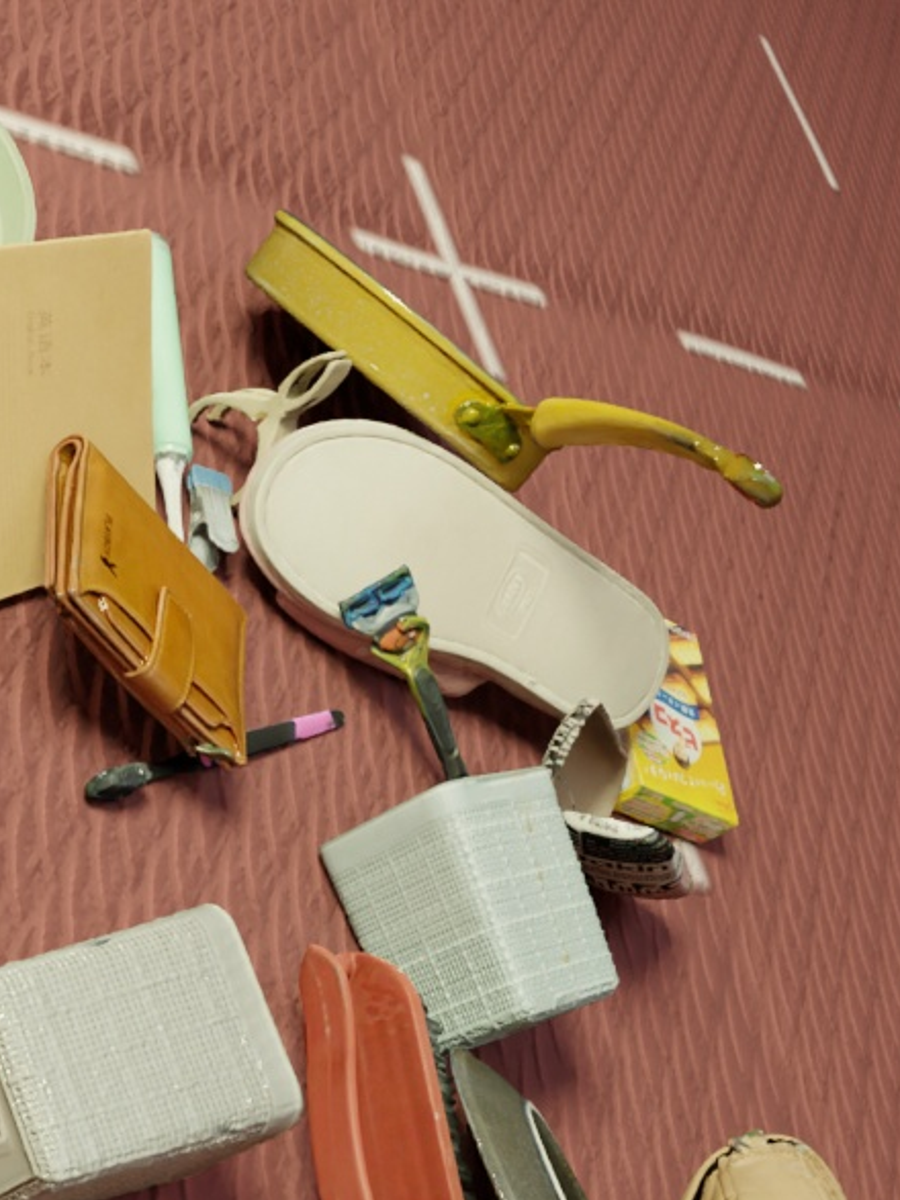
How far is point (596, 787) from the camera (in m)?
0.92
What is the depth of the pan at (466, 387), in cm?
94.8
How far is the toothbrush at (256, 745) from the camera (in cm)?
86.7
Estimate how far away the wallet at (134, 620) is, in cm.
81.7
